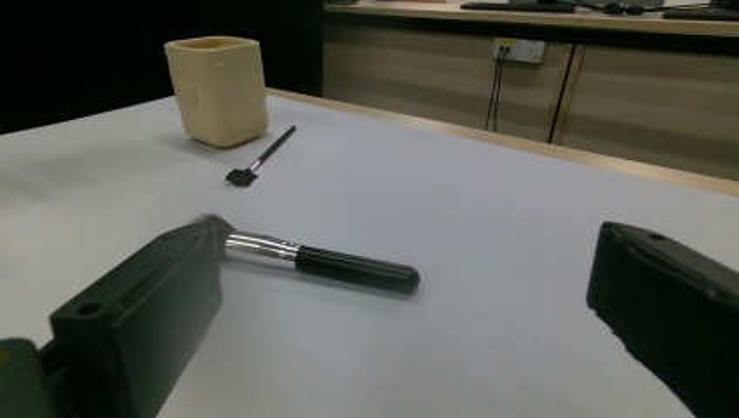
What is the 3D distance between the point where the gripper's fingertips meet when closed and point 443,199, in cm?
23.4

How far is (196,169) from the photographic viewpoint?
0.389 metres

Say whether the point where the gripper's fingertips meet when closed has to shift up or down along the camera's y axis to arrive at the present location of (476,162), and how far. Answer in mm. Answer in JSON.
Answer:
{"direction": "up", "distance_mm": 55}

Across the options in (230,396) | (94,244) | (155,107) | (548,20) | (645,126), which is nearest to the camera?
(230,396)

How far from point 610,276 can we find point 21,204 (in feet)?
1.413

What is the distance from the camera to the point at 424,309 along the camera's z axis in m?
0.227

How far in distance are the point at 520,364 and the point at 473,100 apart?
1.438 meters

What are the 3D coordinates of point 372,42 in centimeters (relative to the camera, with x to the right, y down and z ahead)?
(1.4, -70.8, 161.4)

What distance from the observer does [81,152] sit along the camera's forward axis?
0.425m

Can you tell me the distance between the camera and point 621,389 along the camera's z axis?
0.595ft

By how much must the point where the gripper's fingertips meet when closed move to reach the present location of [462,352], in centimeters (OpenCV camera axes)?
(4.1, 7.0, 8.8)

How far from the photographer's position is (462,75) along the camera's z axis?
1476 millimetres

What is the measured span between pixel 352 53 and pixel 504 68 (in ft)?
2.187

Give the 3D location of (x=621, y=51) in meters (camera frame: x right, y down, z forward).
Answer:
(0.814, -0.506, 1.211)

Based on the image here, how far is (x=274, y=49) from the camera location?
1.192 meters

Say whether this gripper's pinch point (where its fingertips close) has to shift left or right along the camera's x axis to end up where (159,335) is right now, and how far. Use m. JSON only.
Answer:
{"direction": "left", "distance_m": 0.046}

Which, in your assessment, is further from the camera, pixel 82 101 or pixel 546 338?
pixel 82 101

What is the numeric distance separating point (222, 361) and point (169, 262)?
147 mm

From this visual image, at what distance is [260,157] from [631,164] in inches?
17.19

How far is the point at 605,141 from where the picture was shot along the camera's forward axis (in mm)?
1348

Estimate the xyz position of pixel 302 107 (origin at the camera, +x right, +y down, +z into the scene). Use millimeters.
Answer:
(-101, -154, 575)

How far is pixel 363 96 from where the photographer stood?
1.752 meters

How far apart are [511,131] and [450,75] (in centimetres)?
32.6

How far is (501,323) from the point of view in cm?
21.7

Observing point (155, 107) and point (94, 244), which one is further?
point (155, 107)

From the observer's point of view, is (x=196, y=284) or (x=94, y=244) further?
(x=94, y=244)

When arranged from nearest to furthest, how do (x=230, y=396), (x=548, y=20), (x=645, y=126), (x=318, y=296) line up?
(x=230, y=396)
(x=318, y=296)
(x=548, y=20)
(x=645, y=126)
